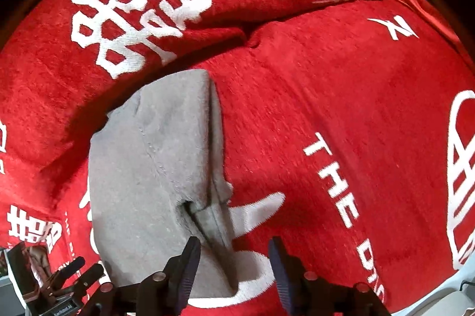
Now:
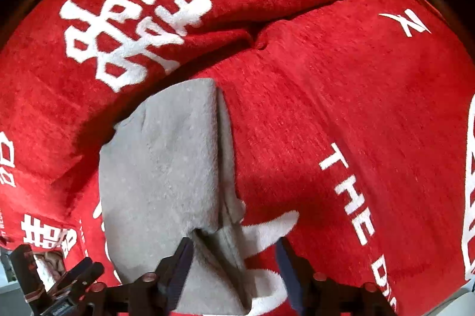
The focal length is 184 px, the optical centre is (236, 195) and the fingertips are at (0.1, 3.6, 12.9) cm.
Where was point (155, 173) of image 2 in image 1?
[146, 155]
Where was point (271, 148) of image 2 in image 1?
[258, 134]
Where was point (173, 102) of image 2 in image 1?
[168, 89]
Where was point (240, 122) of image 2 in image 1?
[230, 110]
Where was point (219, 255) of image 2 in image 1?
[207, 233]
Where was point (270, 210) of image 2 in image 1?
[256, 192]
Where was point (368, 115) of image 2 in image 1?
[351, 107]
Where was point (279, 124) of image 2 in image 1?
[267, 113]
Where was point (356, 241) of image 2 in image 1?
[341, 224]
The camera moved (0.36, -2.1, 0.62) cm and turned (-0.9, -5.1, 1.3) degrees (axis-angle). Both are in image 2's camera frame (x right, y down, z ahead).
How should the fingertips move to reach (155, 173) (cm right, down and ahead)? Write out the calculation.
In image 1: (146, 155)
Lens distortion: too large to triangulate
Depth ≈ 19.6 cm
Right of the camera ≈ -9.3 cm
Down from the camera ≈ -2.5 cm
Offset = (right, down, depth) - fingertips = (-9.3, -2.5, 19.6) - (0.1, 3.6, 12.9) = (-9.4, -6.1, 6.7) cm
Between the fingers? no
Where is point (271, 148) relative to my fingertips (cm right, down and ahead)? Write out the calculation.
In image 1: (258, 134)
Lens distortion: small
Corrected for the turn = (258, 134) rotated by (0.9, 5.1, -1.3) degrees = (274, 129)
Disparity in y = 129 - 148 = -19 px
Pixels from centre = 129 - 195 = -66 px
Depth = (focal length × move down - pixels from centre × move ahead) / disparity = (184 × (-2.1) - (-66) × 0.62) / (-19) = (-386.4 - (-40.92)) / (-19) = -345.48 / (-19) = 18.2 cm
Right of the camera ≈ 3.6 cm
Down from the camera ≈ -4.9 cm
Offset = (right, down, depth) - fingertips = (3.6, -4.9, 18.2) - (0.1, 3.6, 12.9) = (3.5, -8.5, 5.3) cm
Between the fingers? no
